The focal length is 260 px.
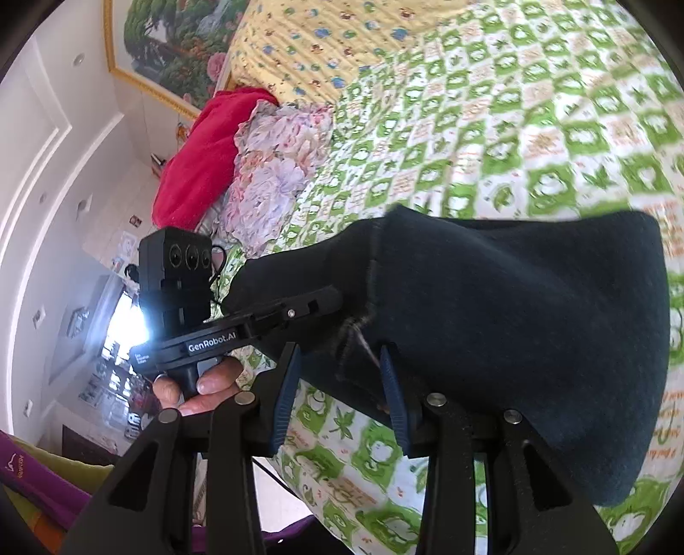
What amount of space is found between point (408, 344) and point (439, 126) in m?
0.276

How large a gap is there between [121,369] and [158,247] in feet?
17.208

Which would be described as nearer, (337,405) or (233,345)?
(233,345)

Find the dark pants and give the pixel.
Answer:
(534, 324)

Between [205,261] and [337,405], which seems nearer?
[337,405]

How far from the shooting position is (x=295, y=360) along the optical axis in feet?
0.346

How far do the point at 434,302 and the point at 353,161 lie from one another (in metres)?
0.354

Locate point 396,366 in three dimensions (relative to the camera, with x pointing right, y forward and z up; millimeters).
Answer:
(22, 97, -33)

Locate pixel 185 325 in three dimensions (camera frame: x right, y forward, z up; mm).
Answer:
(-120, 179, -34)

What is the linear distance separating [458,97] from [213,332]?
366mm

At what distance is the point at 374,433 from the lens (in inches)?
6.00

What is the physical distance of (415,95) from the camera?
12.64 inches

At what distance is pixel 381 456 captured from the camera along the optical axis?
138 mm

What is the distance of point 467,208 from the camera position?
0.603 feet

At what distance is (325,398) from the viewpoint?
20.5cm

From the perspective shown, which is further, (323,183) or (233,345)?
(323,183)

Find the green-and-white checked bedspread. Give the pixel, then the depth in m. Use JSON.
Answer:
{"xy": [513, 127], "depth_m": 0.170}

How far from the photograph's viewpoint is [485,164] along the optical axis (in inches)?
7.20

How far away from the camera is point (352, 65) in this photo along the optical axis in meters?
0.439
